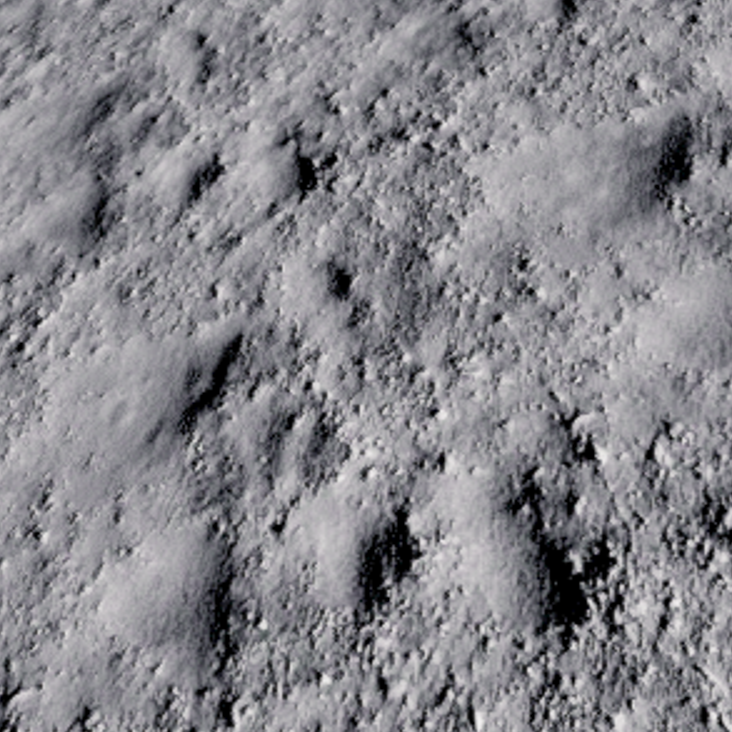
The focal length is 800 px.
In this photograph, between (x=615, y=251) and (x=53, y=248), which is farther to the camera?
(x=53, y=248)

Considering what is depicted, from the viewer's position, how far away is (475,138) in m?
7.18

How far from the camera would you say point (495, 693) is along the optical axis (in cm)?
493

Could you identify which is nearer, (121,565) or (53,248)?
(121,565)

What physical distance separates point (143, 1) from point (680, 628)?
348 inches

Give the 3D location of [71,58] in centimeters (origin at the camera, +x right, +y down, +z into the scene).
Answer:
(-367, -383, 912)

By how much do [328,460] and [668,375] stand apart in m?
2.36

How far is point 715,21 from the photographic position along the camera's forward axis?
7.35 metres

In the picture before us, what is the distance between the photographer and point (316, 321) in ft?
21.2

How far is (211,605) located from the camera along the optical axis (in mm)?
5413

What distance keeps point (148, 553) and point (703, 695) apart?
3426 mm

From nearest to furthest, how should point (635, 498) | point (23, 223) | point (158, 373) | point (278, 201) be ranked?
point (635, 498)
point (158, 373)
point (278, 201)
point (23, 223)

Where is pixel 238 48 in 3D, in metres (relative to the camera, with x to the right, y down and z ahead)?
(-1.46, -3.62, 8.55)

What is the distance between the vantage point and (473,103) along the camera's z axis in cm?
741

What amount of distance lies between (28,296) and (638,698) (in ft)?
18.9

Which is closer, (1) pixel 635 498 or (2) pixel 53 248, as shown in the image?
(1) pixel 635 498

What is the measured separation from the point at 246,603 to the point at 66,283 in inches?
141

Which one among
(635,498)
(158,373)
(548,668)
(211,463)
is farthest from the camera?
(158,373)

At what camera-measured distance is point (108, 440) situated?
245 inches

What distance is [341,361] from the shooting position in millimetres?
6232

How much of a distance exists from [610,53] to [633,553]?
15.1 feet

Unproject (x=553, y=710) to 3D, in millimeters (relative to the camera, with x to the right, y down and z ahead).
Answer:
(974, 1834, 4846)

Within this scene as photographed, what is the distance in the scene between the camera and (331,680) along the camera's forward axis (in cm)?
508
